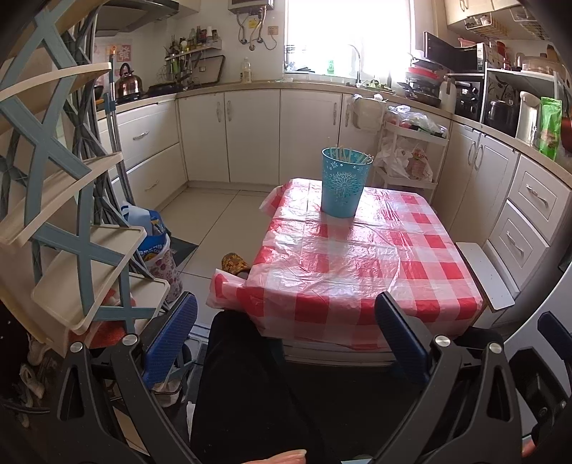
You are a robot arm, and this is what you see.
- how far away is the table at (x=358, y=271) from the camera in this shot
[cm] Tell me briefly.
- Roughly 41.3 cm from the viewpoint.
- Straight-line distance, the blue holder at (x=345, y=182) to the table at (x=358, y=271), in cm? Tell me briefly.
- Around 21.9 cm, point to point.
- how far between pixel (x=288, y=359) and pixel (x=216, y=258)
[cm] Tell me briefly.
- ~61.7 cm
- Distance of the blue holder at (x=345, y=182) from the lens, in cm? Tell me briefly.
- Estimated at 50.7 cm.
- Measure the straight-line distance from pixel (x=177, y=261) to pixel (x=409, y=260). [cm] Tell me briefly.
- 100.6 cm
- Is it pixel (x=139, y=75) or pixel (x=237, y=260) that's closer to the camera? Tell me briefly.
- Pixel (x=237, y=260).
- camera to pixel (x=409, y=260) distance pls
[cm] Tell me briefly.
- Approximately 44.0 cm.
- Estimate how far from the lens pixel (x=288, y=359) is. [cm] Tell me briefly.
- The camera is 65.2 cm from pixel (x=288, y=359).
